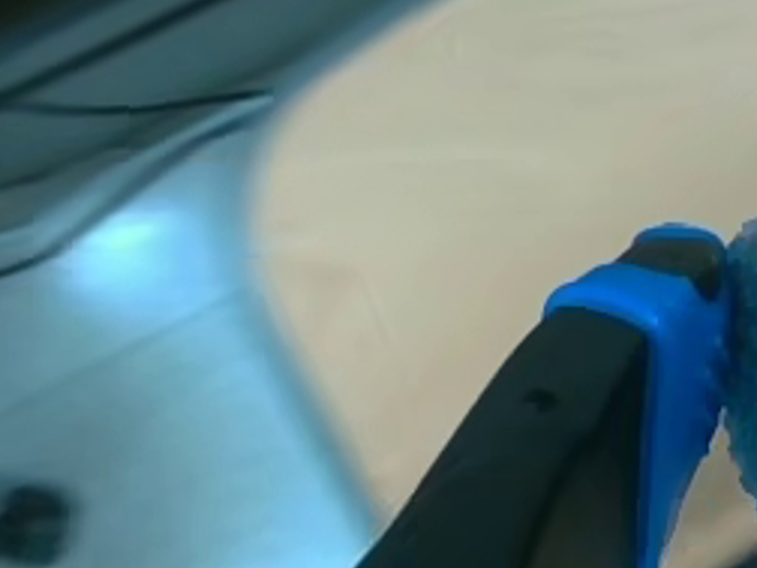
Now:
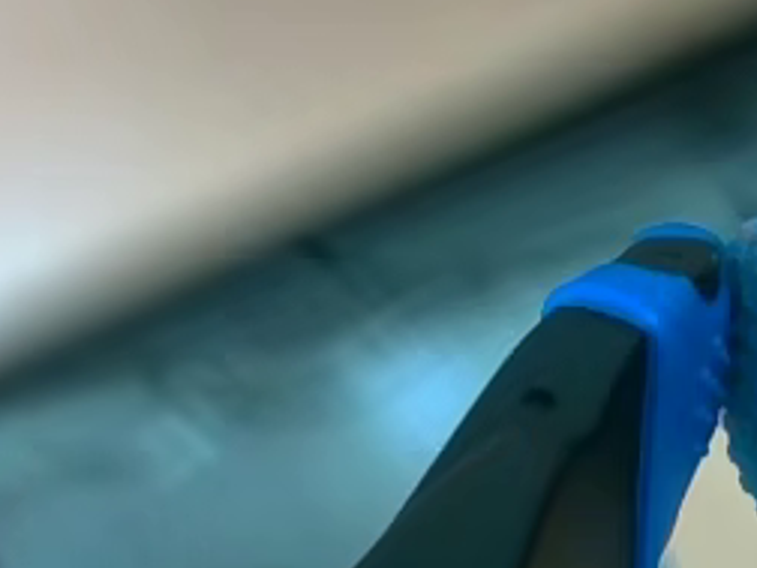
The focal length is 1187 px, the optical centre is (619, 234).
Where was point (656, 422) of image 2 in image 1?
on the gripper
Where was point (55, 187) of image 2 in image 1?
out of view
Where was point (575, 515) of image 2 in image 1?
on the gripper
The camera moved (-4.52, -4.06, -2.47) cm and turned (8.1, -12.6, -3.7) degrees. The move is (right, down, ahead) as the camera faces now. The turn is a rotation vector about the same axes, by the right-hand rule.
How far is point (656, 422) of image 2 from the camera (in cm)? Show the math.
Same point in image 1: it moves with the camera, so can't triangulate
Depth ≈ 10.9 cm
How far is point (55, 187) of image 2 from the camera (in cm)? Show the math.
Same point in image 1: out of view, so can't triangulate
Depth ≈ 38.9 cm
